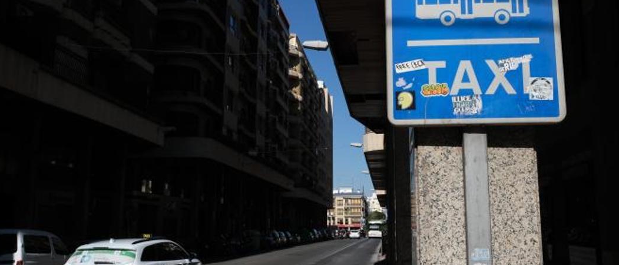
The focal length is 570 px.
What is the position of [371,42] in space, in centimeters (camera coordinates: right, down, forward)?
(110, -159, 1009)

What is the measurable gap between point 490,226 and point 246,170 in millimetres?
48971

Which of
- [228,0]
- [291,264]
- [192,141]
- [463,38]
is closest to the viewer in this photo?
[463,38]

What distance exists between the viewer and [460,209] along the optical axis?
284cm

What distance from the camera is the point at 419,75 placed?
2.84 metres

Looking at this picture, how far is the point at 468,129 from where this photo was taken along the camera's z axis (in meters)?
2.84

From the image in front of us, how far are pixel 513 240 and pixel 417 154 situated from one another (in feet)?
2.08

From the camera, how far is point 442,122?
2753 millimetres

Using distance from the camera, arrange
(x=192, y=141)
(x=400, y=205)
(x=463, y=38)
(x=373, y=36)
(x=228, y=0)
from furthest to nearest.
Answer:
1. (x=228, y=0)
2. (x=192, y=141)
3. (x=373, y=36)
4. (x=400, y=205)
5. (x=463, y=38)

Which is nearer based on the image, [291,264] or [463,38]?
[463,38]

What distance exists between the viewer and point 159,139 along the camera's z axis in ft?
111

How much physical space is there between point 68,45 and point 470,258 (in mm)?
28046

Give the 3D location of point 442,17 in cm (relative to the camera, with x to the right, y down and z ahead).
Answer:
(68, -59, 290)

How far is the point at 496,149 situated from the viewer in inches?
114

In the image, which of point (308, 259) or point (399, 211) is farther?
point (308, 259)

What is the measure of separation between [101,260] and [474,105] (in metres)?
10.4

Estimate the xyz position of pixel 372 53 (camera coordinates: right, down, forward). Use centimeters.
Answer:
(117, -147, 1062)

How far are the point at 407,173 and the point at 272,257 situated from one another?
30227 millimetres

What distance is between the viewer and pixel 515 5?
9.35 feet

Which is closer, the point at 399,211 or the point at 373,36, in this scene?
the point at 399,211

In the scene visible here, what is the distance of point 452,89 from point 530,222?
2.54ft

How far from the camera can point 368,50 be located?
1049 centimetres

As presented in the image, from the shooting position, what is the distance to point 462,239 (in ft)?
9.21
